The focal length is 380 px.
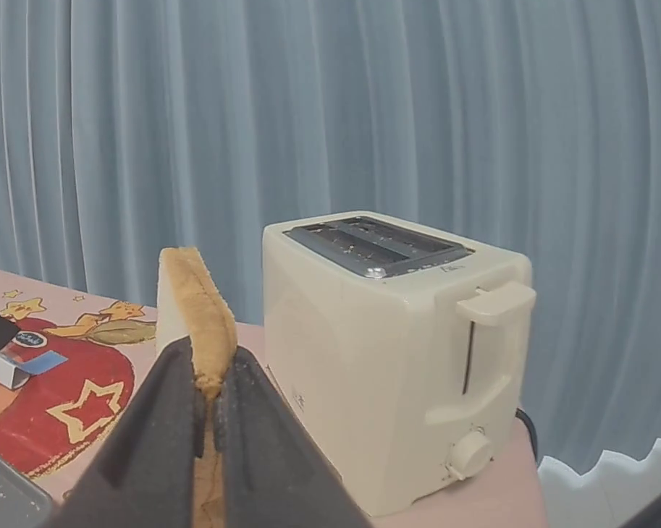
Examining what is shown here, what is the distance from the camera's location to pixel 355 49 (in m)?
0.833

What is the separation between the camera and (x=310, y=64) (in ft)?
2.707

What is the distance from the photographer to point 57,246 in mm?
1147

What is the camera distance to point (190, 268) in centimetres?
11.9

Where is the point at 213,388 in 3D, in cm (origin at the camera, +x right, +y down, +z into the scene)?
(-2.5, 2.9, 8.3)

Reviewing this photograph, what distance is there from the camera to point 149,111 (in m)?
0.959

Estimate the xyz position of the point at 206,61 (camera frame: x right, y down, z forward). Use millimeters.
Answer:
(-312, -534, 864)

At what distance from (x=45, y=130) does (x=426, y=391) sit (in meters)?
1.393

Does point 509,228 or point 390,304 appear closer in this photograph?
point 390,304

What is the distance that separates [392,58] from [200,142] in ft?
1.782

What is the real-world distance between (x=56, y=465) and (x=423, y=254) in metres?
0.327

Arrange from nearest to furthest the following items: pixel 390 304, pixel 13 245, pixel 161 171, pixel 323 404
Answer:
1. pixel 390 304
2. pixel 323 404
3. pixel 161 171
4. pixel 13 245

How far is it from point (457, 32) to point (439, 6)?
0.243ft

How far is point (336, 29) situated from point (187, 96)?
0.436 m

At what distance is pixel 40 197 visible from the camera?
108.7 cm

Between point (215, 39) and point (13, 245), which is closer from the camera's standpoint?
point (215, 39)

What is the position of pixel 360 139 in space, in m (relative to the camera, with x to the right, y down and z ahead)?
(0.080, -0.294, 0.895)

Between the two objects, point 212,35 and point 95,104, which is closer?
point 212,35

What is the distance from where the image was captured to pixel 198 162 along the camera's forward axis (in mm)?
950

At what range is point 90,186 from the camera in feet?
3.356

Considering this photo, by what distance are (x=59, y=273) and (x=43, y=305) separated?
0.877 metres

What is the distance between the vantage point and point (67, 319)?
0.474 m

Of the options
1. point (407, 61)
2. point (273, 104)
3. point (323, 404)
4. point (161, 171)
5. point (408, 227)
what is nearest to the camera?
point (323, 404)
